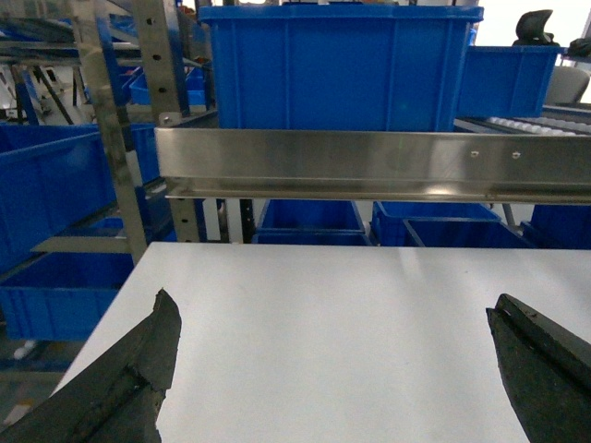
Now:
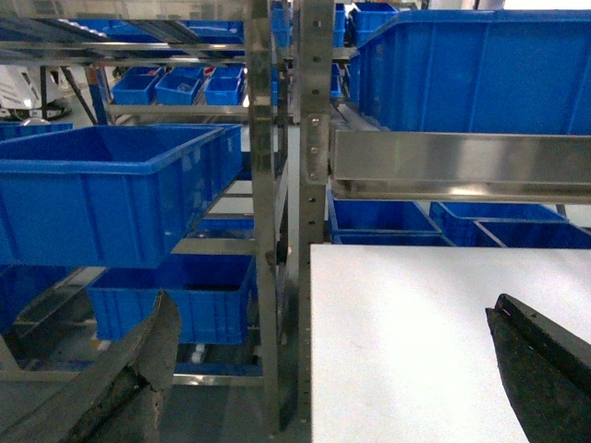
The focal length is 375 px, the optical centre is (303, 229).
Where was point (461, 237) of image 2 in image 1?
[394, 236]
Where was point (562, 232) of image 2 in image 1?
[493, 231]
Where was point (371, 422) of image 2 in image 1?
hidden
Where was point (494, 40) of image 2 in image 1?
[296, 35]
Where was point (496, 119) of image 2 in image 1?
[315, 115]
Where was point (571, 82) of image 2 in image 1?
[382, 78]
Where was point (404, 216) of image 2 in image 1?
[345, 215]
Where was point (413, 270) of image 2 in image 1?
[243, 269]
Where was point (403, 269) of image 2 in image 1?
[234, 267]
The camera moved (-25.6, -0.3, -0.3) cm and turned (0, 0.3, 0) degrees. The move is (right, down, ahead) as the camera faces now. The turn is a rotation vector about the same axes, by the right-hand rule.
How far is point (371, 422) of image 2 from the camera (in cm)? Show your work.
In image 1: hidden, so can't triangulate
Depth ≈ 34.6 cm
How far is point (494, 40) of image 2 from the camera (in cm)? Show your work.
In image 1: (296, 35)
Lens distortion: small
With the camera's turn undone = (296, 35) rotated by (0, -0.3, 0) degrees = (294, 35)
Disparity in x = 294 - 494 = -200 px
Pixels from centre = 294 - 303 = -9 px
Depth = (focal length * move right - pixels from centre * move ahead) / disparity = (375 * (-25.6) - (-9) * (-0.3)) / (-200) = (-9600 - 2.7) / (-200) = -9602.7 / (-200) = 48.0 cm
